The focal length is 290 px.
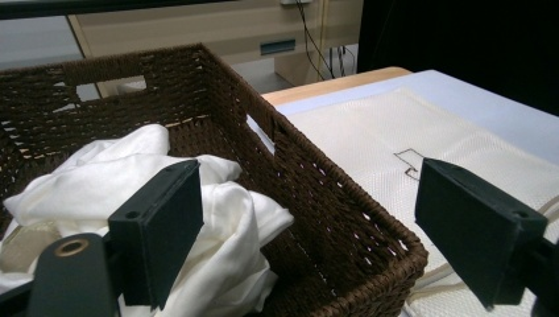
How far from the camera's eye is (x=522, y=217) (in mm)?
65

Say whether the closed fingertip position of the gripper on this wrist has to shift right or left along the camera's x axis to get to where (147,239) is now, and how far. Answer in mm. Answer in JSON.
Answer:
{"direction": "left", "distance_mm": 40}

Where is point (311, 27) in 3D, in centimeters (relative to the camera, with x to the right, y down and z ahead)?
(18.0, -73.8, 160.2)

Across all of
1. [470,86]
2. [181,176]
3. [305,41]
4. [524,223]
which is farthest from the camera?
[305,41]

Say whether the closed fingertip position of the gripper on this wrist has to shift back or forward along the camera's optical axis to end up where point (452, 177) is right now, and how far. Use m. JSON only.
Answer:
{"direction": "back", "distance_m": 0.030}

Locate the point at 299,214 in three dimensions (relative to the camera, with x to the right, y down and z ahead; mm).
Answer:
(17, 47, 241)

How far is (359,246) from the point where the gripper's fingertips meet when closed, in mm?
85

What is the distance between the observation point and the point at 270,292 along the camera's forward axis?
228mm

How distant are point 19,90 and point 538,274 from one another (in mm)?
450

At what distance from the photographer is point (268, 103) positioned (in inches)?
9.63

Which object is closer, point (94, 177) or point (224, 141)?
point (94, 177)

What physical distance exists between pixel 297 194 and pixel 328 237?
0.04m

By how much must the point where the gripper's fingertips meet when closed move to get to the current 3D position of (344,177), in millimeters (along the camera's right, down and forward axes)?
(29, 4, 57)

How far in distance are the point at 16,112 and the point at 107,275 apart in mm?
397

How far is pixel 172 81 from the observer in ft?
1.28

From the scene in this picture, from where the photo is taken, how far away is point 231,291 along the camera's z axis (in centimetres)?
17.5

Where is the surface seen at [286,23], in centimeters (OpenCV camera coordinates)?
(3.7, -71.8, 151.3)

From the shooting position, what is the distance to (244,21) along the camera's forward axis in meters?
1.41

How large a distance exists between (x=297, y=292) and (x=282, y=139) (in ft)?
0.40

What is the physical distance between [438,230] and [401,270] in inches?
2.12

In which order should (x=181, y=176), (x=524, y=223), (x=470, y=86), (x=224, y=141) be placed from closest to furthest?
(x=524, y=223) → (x=181, y=176) → (x=224, y=141) → (x=470, y=86)

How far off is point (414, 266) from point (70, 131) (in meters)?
0.41

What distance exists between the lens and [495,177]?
0.34m

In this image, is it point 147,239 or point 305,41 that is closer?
point 147,239

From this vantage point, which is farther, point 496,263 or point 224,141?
point 224,141

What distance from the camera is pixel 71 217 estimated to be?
18.4cm

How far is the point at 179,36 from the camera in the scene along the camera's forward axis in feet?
4.30
